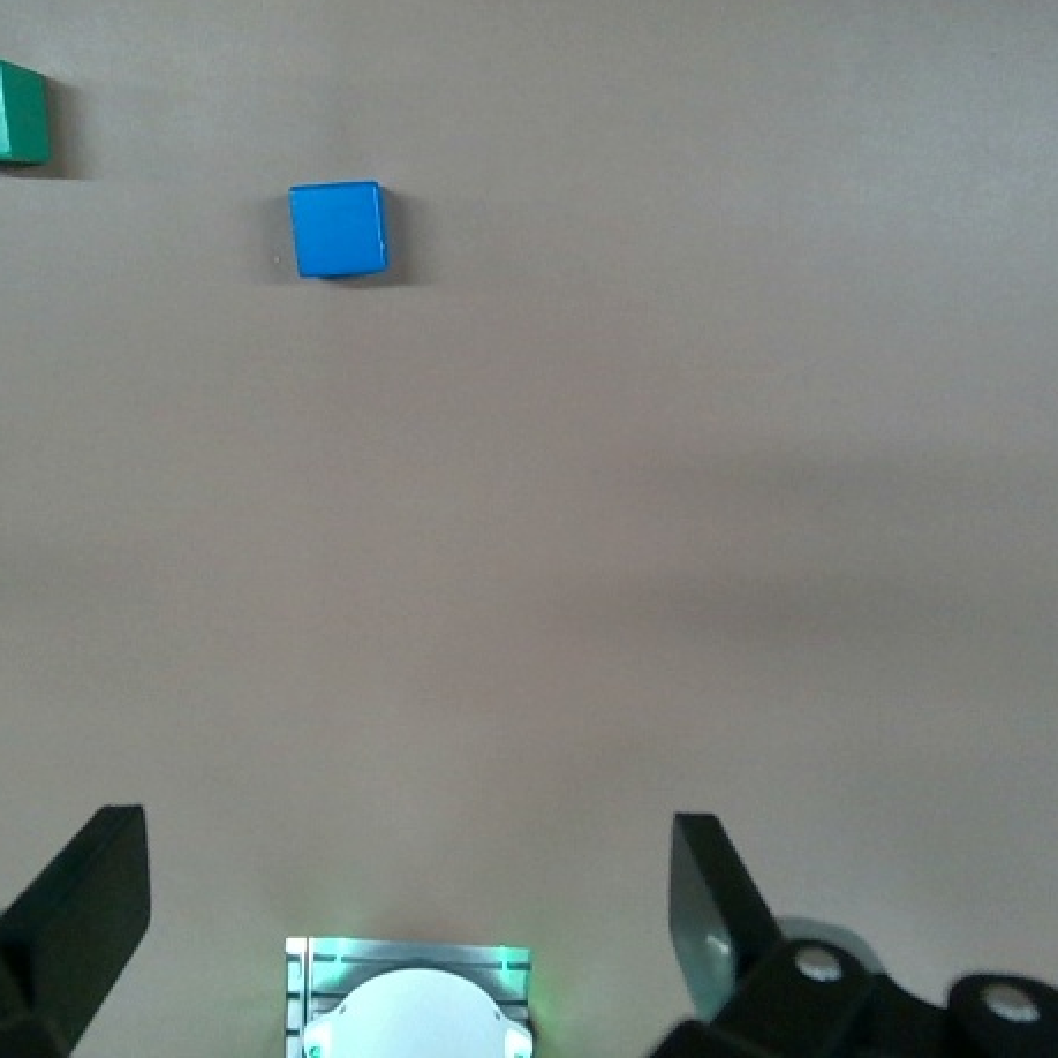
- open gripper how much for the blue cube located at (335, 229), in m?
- 0.053 meters
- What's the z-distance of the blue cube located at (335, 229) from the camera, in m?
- 0.499 meters
